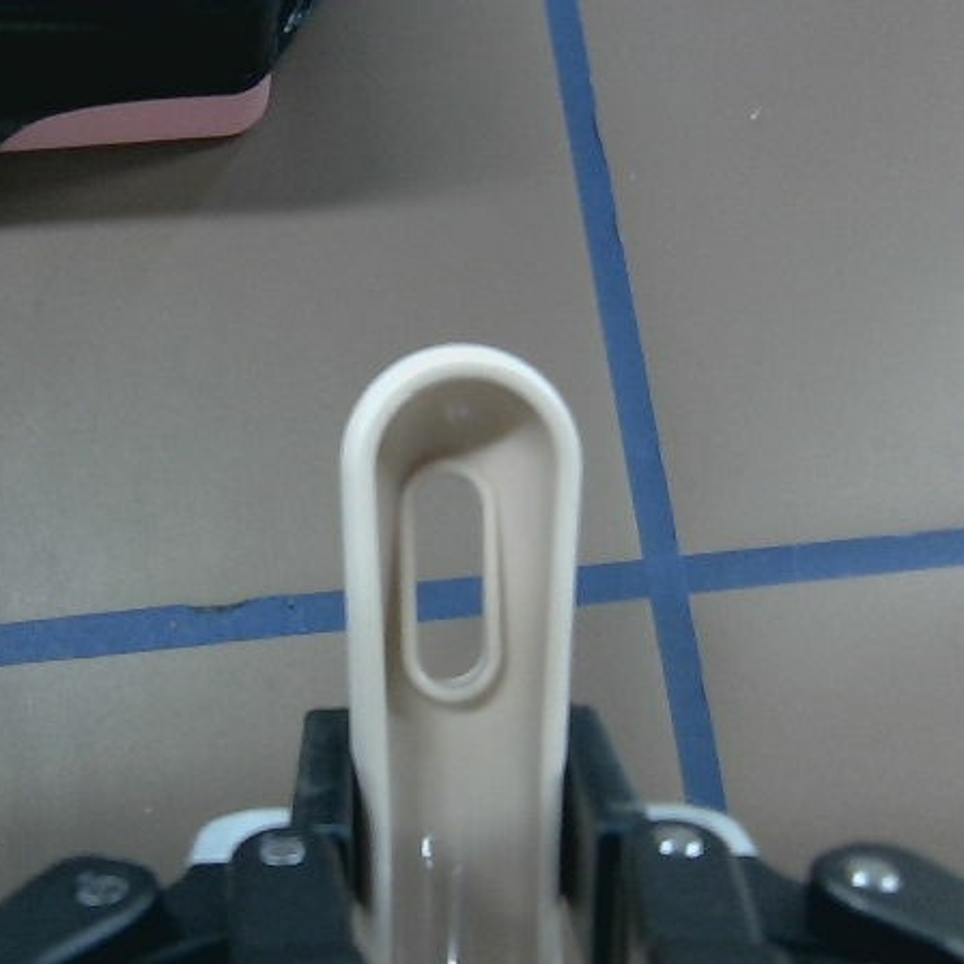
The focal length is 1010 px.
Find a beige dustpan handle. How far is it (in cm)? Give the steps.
Pixel: (459, 758)
Edges: (351, 688), (566, 688)
Size in pixels = 566 - 351 = 215 px
Real size ≈ 3.1 cm
Depth = focal length · real size / size in pixels = 1010 · 3.1 / 215 = 14.6 cm
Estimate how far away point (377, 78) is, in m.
0.28
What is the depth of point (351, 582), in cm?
13.6
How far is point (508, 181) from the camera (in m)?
0.27
